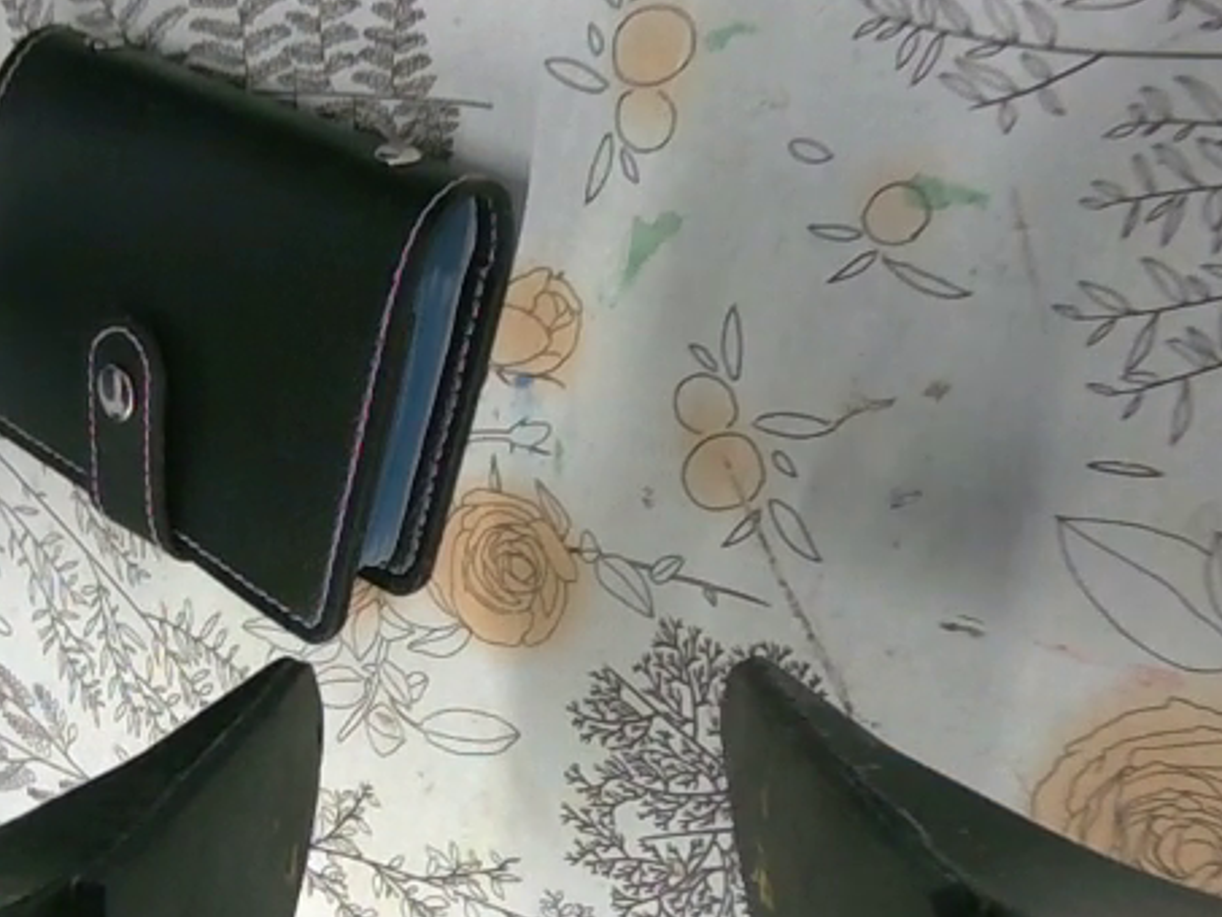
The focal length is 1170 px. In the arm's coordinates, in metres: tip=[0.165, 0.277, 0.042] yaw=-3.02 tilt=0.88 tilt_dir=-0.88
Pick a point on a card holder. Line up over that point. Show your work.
Card holder: at (233, 260)
Where the gripper would land: (653, 627)
Gap right in the image ~ -0.063 m
Gap up in the image ~ 0.057 m
Image right, in the arm's axes = (cos(yaw), sin(yaw)) = (cos(-3.02), sin(-3.02)) = (-0.993, -0.121)
Image up, in the arm's axes = (-sin(yaw), cos(yaw)) = (0.121, -0.993)
Move = gap right * image right + gap up * image up = -0.063 * (-0.993, -0.121) + 0.057 * (0.121, -0.993) = (0.069, -0.049) m
New position = tip + move = (0.165, 0.277) + (0.069, -0.049) = (0.234, 0.228) m
Distance to move = sqrt(0.069**2 + (-0.049)**2) = 0.085 m
Lined up before the move (within 0.02 m)? 0.085 >= 0.02, so no
